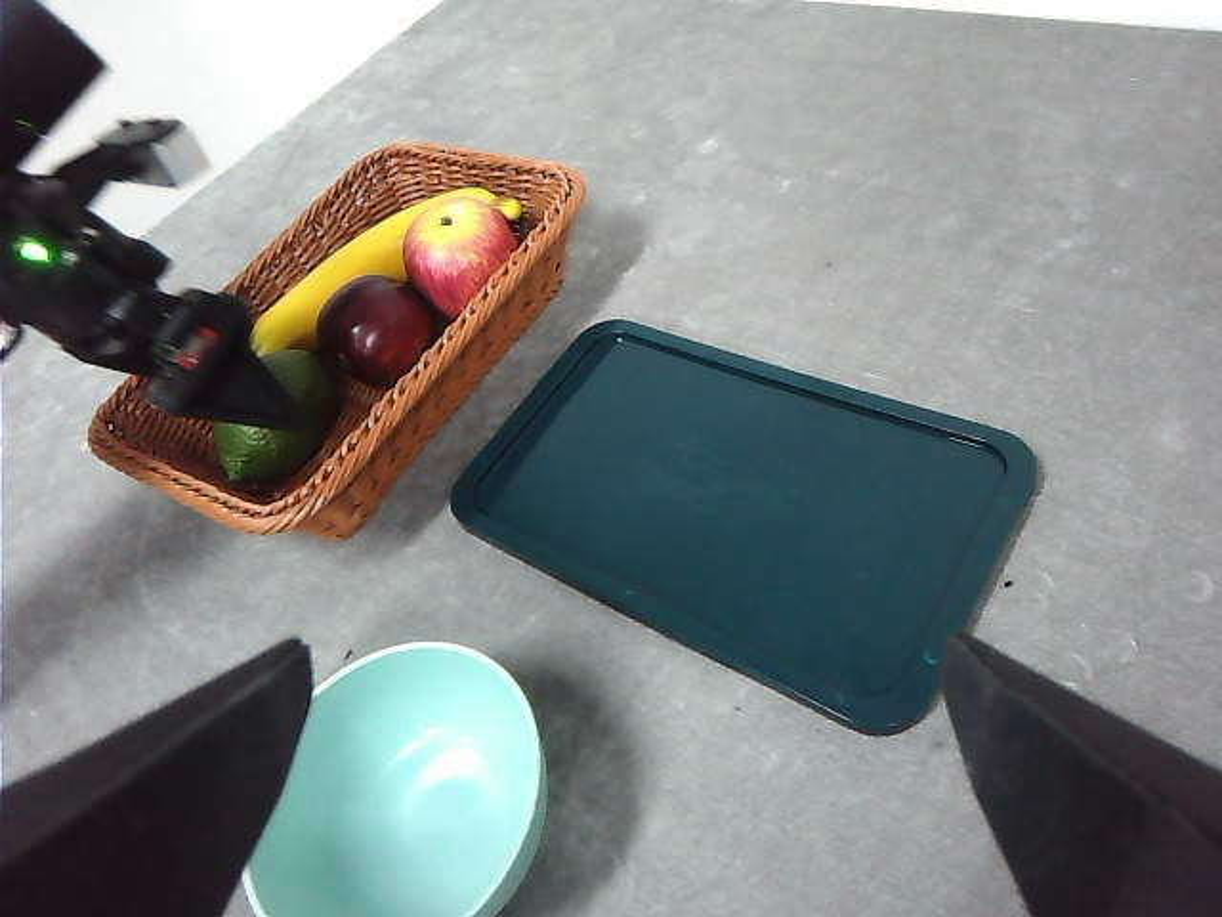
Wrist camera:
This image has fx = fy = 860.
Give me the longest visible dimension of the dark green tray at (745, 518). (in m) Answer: I'd say 0.267m.
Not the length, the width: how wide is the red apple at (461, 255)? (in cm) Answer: Probably around 6.7cm.
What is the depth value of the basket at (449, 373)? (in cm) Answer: It's roughly 48.4cm from the lens.
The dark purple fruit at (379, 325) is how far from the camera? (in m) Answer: It's 0.490m away.
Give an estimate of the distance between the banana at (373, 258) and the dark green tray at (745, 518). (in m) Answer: About 0.298m, straight-line.
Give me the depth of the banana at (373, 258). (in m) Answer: Approximately 0.548m.
